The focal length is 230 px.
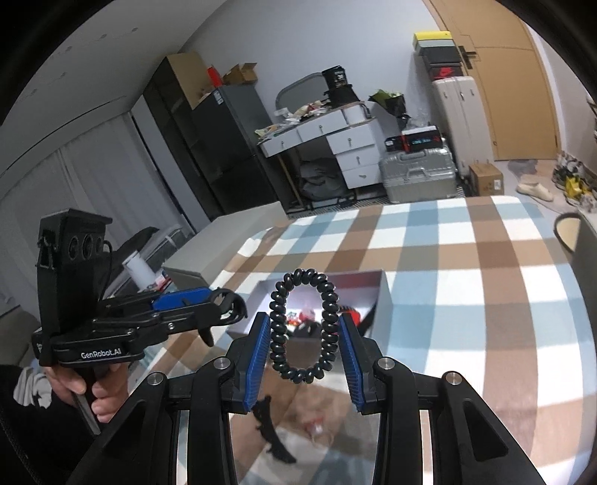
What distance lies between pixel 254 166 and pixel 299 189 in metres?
0.483

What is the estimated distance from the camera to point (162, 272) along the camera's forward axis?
1.111 m

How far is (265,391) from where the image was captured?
24.4 cm

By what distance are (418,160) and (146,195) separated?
3414 mm

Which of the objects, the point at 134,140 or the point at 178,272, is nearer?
the point at 178,272

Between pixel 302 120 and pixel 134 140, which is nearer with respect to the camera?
pixel 302 120

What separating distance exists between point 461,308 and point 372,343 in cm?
20.0

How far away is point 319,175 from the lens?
1.971 m

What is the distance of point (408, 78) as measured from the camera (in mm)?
1293

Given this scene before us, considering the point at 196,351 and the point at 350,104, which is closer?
the point at 196,351

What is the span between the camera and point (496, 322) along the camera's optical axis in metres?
0.181

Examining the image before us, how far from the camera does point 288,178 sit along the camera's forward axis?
6.830 feet

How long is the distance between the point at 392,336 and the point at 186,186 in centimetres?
314.8

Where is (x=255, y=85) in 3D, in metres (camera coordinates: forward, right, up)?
(1.852, -0.523, 1.806)

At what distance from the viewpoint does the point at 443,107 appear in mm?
1002

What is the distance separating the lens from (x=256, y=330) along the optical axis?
0.329 ft

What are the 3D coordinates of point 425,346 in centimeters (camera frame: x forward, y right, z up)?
(20.9, 12.8, -9.3)

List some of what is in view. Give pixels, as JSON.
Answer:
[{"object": "black spiral hair tie", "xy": [303, 328]}]
